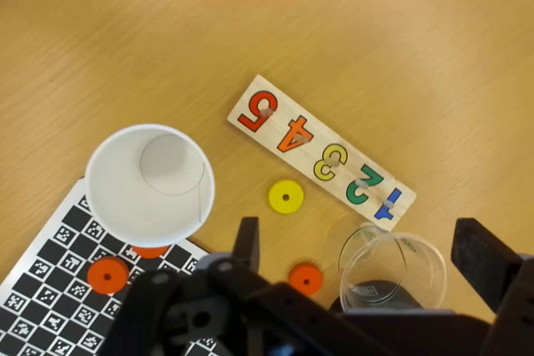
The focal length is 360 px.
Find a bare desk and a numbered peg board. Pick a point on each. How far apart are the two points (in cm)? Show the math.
Bare desk: pixel (490, 123), depth ≈ 40.8 cm
Numbered peg board: pixel (322, 151), depth ≈ 37.1 cm
Gap in the image plane ≈ 19.6 cm
Depth gap = 40.8 − 37.1 = 3.7 cm
Total distance = √(gap in the image plane² + depth gap²) = √(19.6² + 3.7²) = 19.9 cm
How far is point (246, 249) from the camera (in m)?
0.13
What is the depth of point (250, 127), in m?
0.35
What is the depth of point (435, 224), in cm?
42.3
